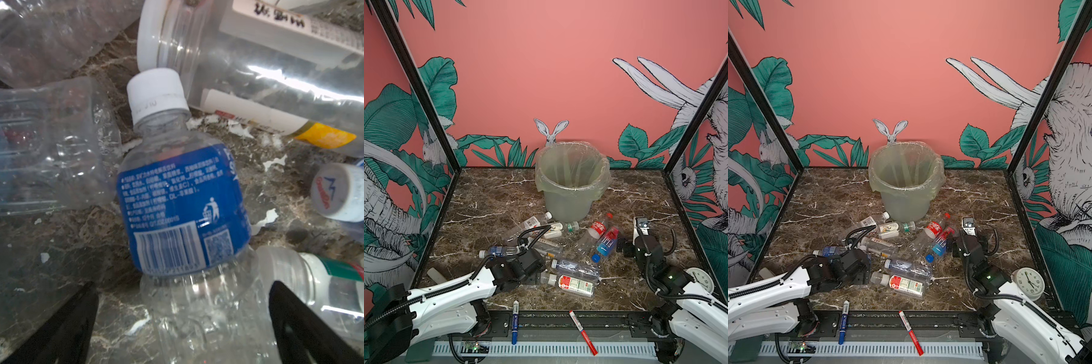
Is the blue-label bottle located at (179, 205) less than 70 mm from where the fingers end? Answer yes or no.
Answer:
yes
